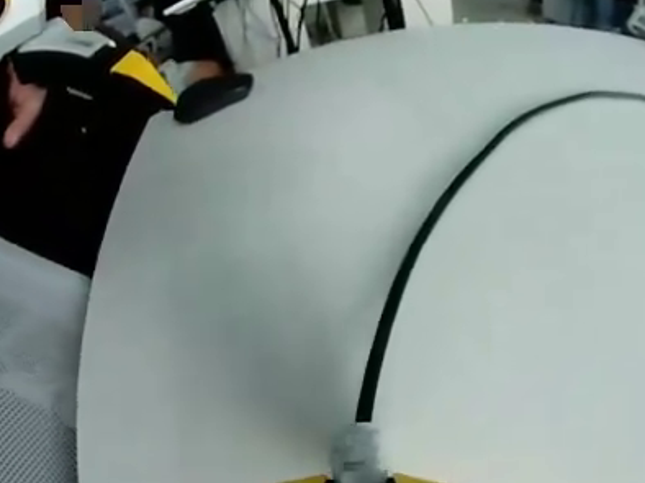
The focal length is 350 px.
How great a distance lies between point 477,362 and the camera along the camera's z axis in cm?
12.9

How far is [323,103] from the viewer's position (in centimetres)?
30.6

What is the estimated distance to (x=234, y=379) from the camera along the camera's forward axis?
0.153 meters

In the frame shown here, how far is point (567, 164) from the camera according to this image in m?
0.192

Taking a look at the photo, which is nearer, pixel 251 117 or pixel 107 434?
pixel 107 434

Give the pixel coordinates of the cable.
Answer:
(406, 270)

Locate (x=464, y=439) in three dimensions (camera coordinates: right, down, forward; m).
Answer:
(0.055, 0.075, 0.110)

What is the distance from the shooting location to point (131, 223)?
27.1cm

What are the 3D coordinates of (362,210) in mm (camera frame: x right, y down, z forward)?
(23, -19, 202)

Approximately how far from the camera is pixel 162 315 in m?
0.192

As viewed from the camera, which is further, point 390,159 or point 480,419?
point 390,159

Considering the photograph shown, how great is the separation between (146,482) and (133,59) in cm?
22.8

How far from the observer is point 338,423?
0.128 meters

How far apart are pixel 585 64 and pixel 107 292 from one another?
0.558 m

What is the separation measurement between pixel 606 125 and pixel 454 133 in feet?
0.496

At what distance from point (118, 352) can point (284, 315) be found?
116 millimetres

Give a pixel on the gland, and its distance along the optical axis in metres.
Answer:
(359, 462), 0.096 metres

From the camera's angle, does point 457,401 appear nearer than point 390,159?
Yes

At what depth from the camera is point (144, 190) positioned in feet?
0.985
